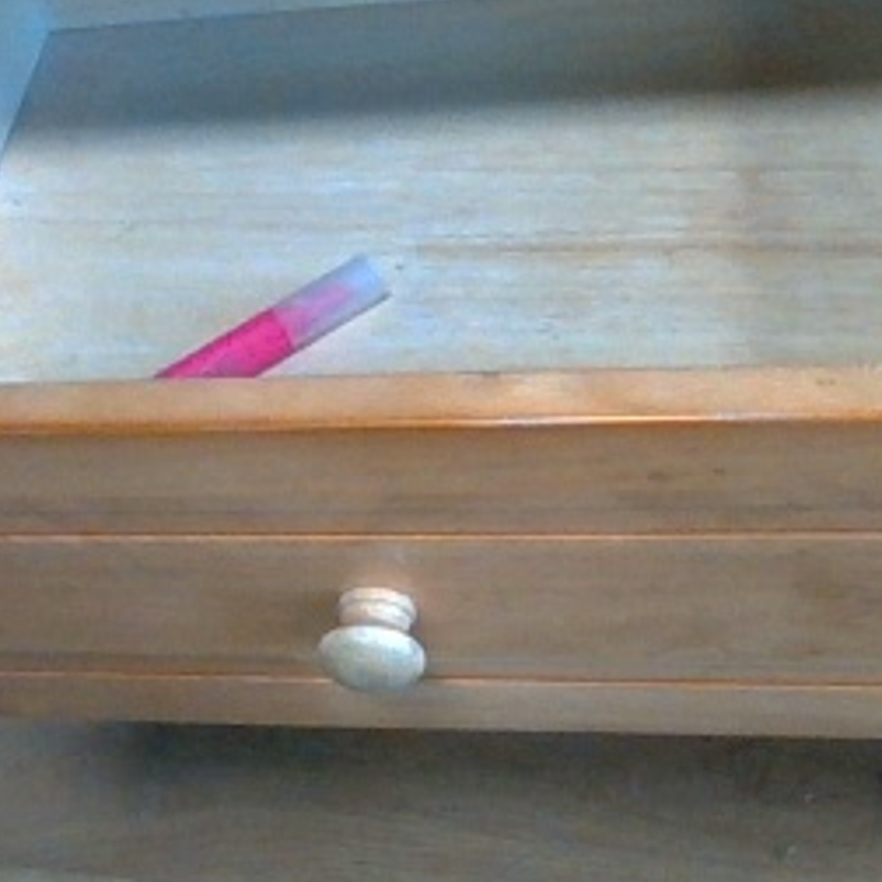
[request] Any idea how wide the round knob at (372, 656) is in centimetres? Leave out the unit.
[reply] 2.1
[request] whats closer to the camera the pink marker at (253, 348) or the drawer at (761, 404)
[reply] drawer
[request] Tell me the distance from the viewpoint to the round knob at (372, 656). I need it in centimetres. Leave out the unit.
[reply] 31.5
